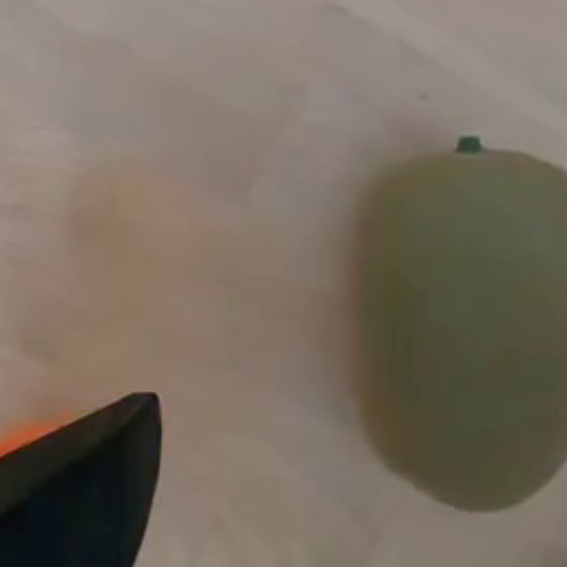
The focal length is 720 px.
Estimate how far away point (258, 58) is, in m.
0.15
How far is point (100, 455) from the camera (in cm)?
8.6
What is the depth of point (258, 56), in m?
0.15
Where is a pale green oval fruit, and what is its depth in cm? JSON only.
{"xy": [483, 286], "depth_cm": 13.8}
